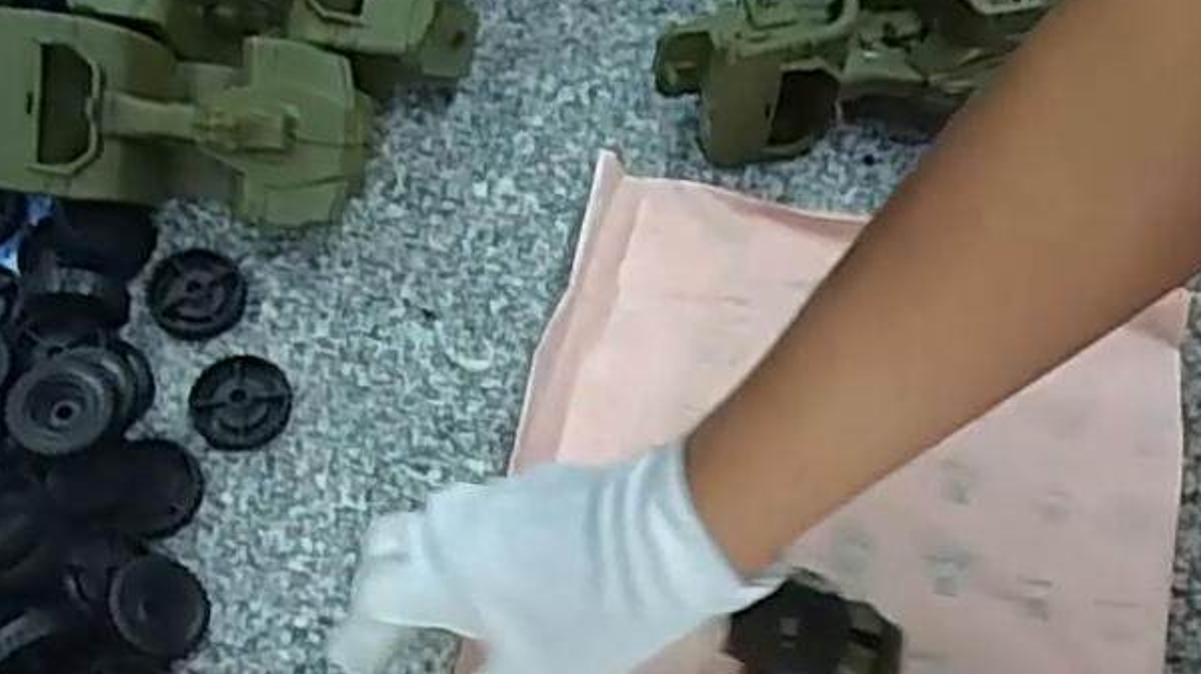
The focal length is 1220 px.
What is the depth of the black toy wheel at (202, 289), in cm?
56.9
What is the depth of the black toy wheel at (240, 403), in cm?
55.0
